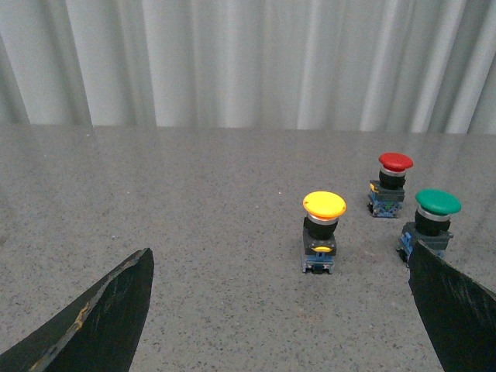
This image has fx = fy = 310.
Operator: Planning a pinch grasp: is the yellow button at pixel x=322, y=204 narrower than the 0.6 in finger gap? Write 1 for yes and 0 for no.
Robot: 0
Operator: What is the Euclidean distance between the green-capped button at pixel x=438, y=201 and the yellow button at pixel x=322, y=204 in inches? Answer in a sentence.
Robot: The real-world distance between the green-capped button at pixel x=438, y=201 and the yellow button at pixel x=322, y=204 is approximately 4.3 in.
